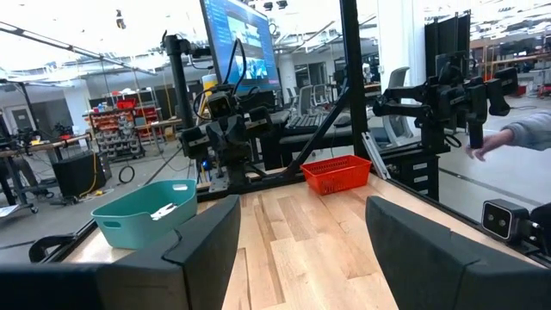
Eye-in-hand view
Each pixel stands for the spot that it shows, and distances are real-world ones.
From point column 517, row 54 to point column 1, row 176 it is 6.01 metres.
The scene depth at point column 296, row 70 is 3.55 metres.
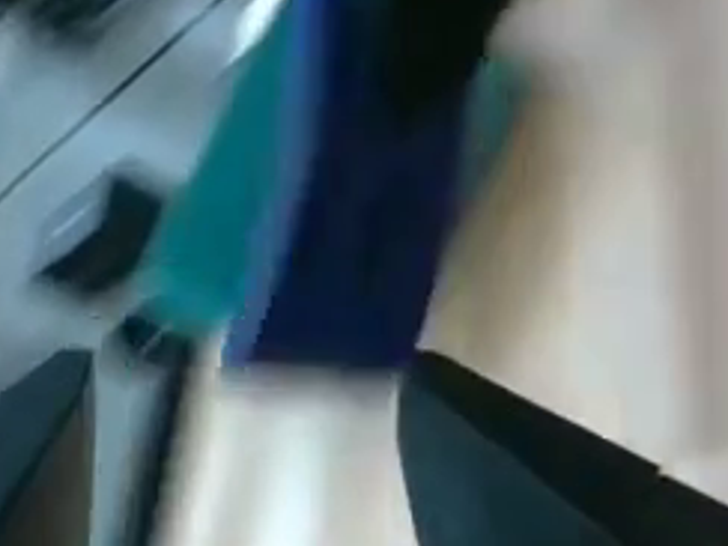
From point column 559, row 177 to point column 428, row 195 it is 0.34 metres.
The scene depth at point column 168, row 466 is 0.56 metres.
